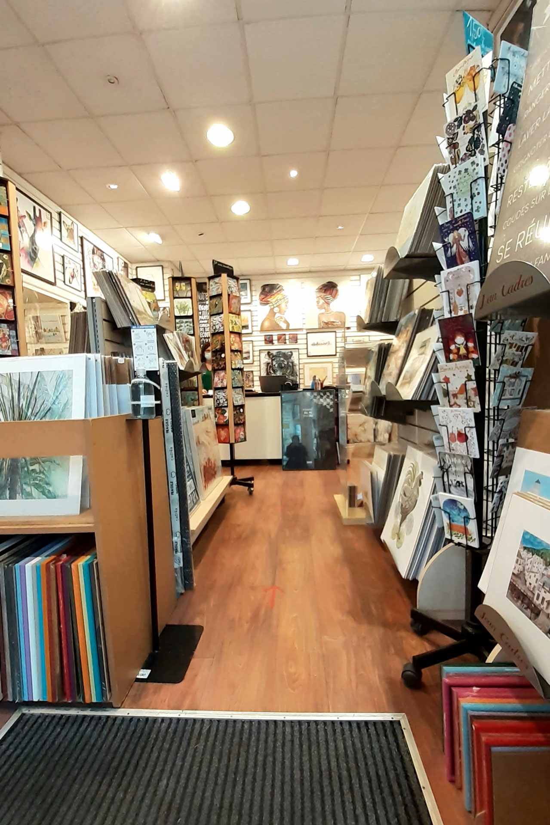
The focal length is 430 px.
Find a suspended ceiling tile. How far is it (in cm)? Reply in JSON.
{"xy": [104, 65], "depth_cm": 188.1}
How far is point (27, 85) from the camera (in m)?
1.971
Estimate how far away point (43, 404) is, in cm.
114.2
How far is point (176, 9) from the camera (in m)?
1.638
